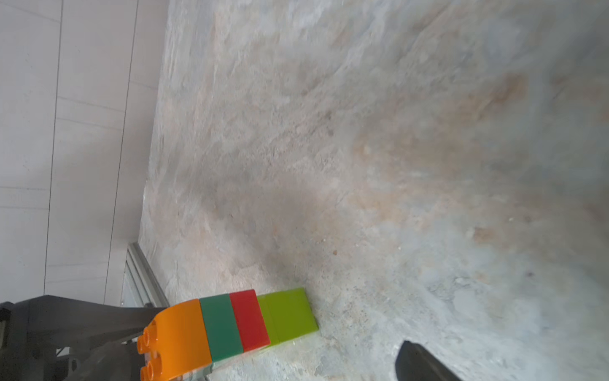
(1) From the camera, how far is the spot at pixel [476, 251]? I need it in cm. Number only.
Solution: 15.2
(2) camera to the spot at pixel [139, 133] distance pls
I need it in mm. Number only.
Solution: 604
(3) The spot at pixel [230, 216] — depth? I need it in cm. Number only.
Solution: 31.7
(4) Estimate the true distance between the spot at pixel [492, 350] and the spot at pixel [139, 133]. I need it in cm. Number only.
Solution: 68.2
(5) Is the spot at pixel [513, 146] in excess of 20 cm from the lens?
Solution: no
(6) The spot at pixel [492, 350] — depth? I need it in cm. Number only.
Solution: 14.6
